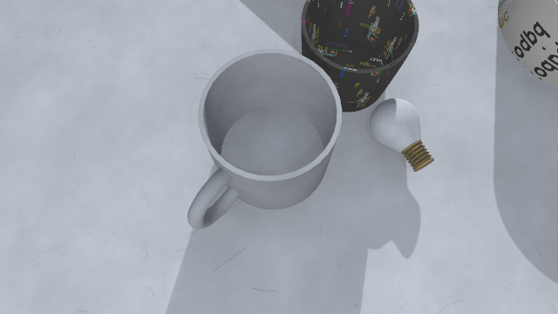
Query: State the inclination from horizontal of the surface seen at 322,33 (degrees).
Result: 86 deg
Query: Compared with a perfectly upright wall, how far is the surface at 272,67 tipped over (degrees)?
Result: 0 deg
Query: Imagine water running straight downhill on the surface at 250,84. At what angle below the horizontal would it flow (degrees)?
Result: 90 deg
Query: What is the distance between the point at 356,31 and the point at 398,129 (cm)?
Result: 10 cm
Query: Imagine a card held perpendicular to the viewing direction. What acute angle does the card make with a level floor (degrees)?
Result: 18 deg
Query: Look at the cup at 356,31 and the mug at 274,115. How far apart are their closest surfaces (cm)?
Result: 1 cm
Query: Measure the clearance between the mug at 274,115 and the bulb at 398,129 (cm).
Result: 3 cm
